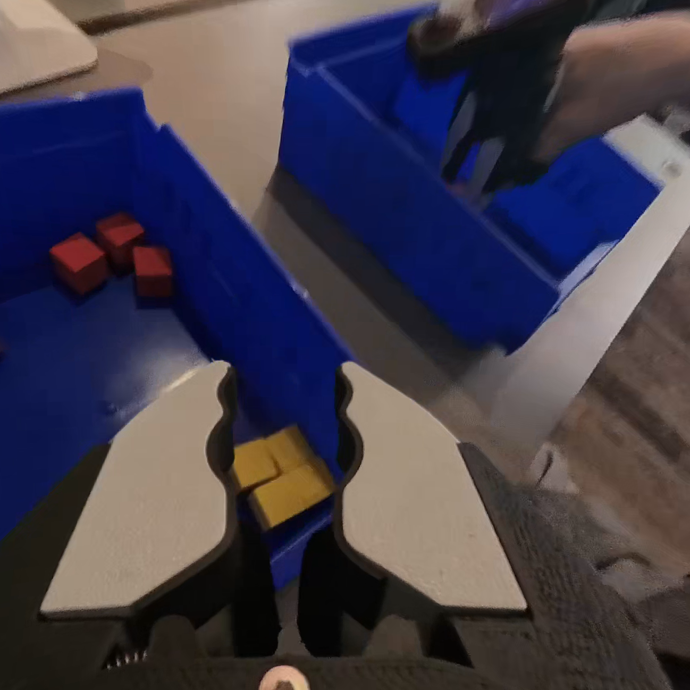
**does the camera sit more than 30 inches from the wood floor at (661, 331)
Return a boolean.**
true

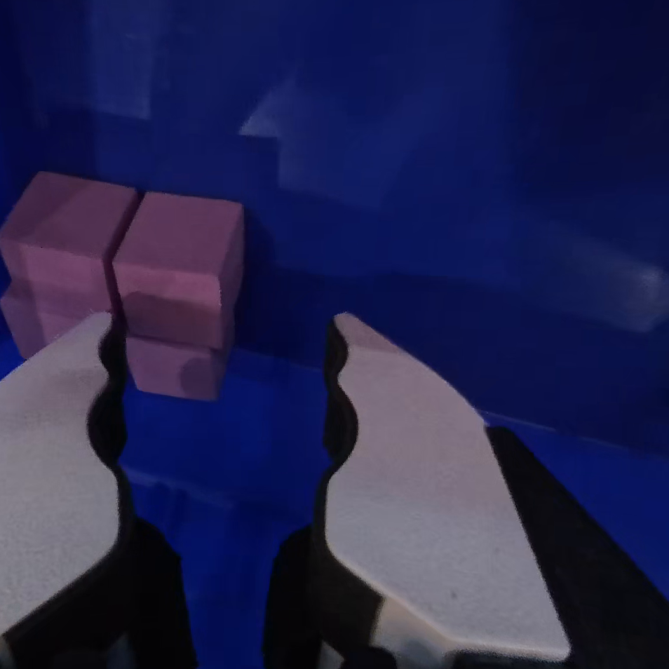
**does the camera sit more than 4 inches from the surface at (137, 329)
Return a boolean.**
true

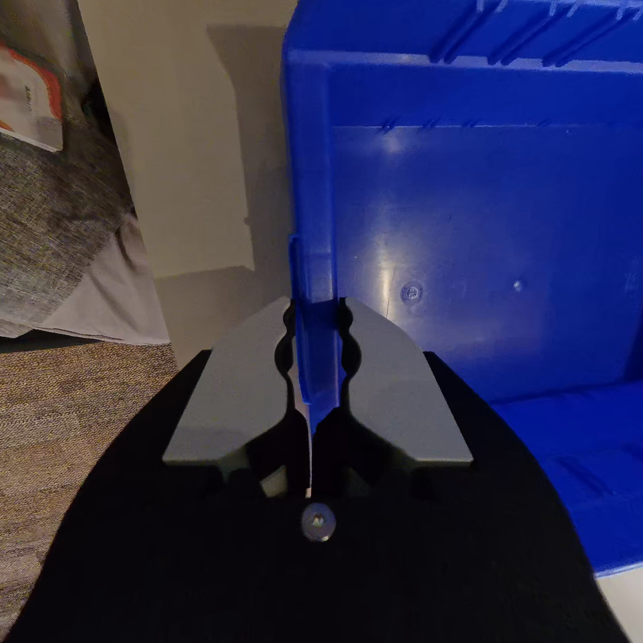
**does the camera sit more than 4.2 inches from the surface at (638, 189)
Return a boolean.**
true

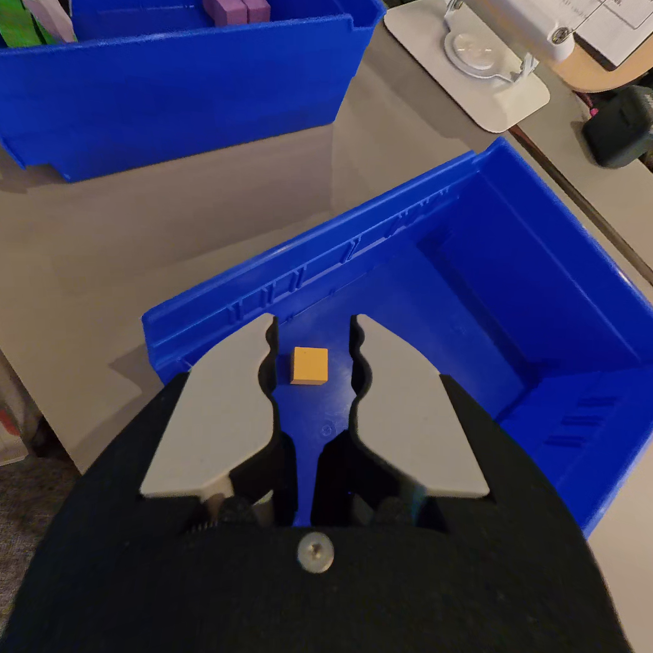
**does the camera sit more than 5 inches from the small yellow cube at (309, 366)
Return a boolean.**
true

